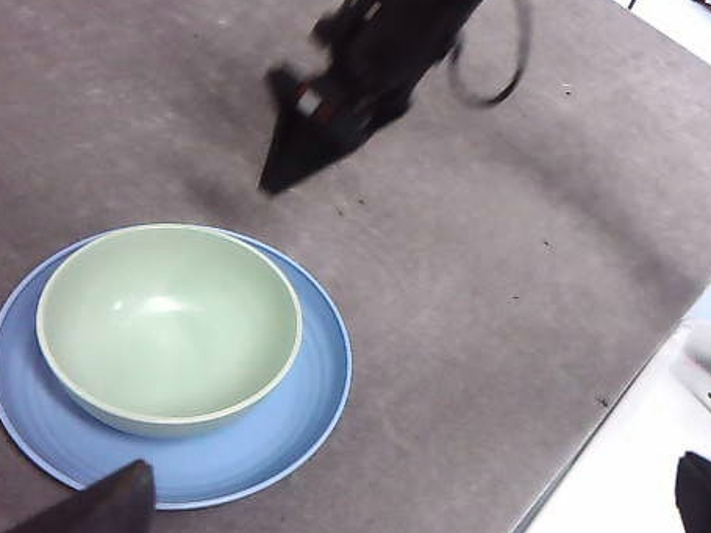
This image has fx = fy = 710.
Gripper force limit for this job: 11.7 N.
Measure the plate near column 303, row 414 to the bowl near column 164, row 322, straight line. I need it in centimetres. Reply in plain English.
My estimate is 10.6 centimeters.

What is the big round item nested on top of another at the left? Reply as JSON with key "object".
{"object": "bowl"}

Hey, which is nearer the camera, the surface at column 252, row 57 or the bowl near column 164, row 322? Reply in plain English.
The nearer one is the bowl near column 164, row 322.

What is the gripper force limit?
11.7 N

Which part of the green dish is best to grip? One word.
Rim

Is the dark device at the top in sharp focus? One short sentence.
No, the dark device at the top looks blurry.

